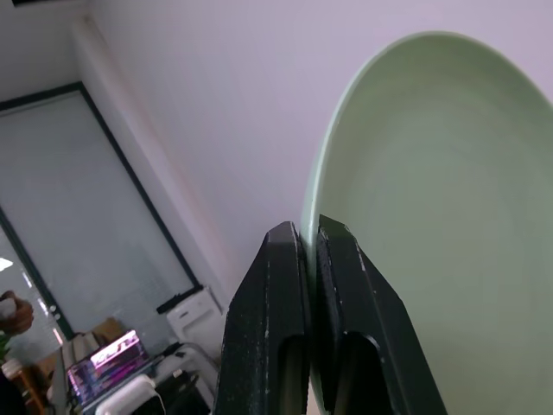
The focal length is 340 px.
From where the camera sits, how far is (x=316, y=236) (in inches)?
3.17

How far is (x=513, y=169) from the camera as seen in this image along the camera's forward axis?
160 mm

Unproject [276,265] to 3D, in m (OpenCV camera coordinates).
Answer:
(0.001, 0.012, 0.069)

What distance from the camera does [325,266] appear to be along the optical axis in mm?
73

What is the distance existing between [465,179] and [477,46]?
0.179ft

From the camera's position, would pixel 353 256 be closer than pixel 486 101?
Yes

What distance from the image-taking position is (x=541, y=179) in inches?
6.27

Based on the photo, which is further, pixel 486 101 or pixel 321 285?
pixel 486 101

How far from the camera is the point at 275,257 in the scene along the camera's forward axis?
71 mm

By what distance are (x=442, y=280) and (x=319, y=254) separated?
81mm

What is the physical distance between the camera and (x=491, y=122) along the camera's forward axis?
0.503 feet

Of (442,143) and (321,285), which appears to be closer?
(321,285)

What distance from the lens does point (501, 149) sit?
0.516 ft

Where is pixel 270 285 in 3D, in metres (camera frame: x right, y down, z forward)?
(0.000, 0.015, 0.066)

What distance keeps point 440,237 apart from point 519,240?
5.5 centimetres

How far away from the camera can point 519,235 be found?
6.27 inches

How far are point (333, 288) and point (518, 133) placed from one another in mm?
148

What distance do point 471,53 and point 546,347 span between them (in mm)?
127

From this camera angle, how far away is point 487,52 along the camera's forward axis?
0.448 ft

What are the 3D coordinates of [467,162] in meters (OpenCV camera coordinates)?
(0.089, -0.021, 0.151)

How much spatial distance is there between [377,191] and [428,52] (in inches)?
2.16
